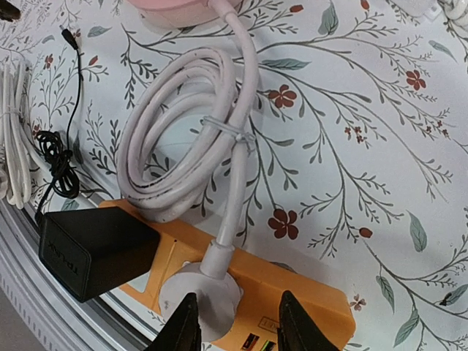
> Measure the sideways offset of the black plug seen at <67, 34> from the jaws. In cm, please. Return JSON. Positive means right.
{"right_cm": -17}
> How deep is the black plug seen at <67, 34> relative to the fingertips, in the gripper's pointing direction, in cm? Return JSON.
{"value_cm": 17}
